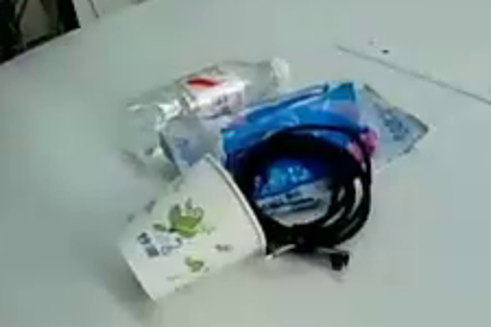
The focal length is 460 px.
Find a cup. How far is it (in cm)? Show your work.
Pixel: (197, 229)
Edges: (134, 270), (243, 198)
Apparent size = sqrt((243 - 134)**2 + (270 - 198)**2) = 131 px
Physical size ~ 8.0 cm
Depth = focal length * physical size / apparent size = 460 * 8.0 / 131 = 28.1 cm
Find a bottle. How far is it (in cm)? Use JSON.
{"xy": [223, 88], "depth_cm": 42.0}
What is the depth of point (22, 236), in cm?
35.3
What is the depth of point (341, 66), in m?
0.541
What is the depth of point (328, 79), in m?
0.518
